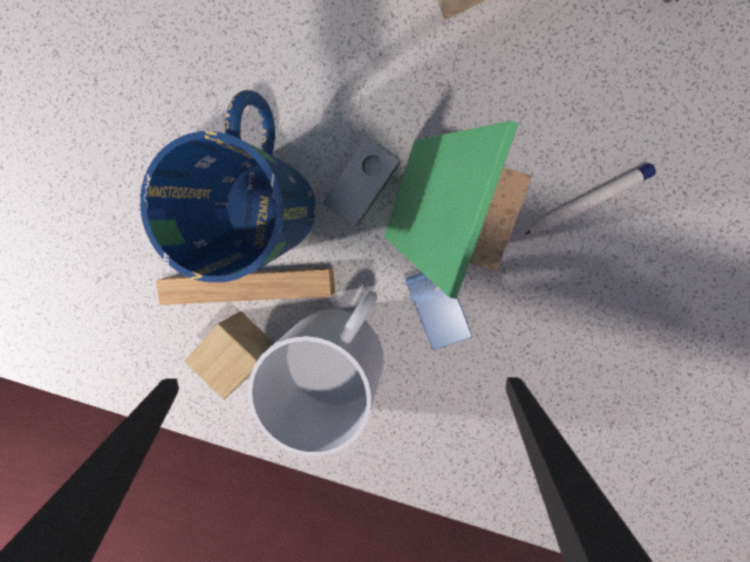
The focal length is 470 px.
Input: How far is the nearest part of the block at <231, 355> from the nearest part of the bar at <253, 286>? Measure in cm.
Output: 1.2 centimetres
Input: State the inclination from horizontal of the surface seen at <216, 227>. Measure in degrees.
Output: 86 deg
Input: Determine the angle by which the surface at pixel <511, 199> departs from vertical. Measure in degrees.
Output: 90 deg
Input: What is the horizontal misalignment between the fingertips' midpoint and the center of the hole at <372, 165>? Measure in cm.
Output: 8.4 centimetres
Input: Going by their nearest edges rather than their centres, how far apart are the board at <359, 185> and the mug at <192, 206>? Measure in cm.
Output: 0.8 centimetres
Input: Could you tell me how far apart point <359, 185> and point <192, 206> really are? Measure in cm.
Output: 12.9 centimetres
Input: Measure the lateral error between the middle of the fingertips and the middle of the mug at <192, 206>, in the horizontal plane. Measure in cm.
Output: 12.5 centimetres
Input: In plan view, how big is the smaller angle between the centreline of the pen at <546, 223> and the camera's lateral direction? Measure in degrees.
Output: 29 deg
